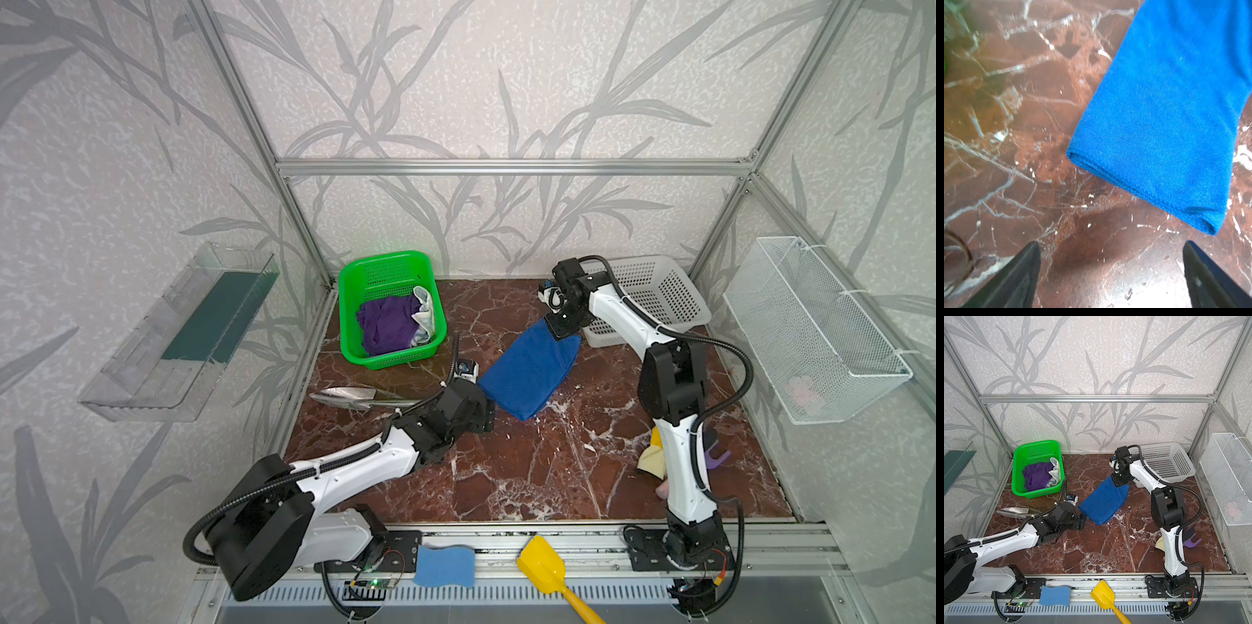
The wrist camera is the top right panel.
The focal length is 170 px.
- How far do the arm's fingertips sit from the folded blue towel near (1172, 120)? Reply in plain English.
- The gap from the gripper tips to the folded blue towel near (1172, 120) is around 0.146 m.
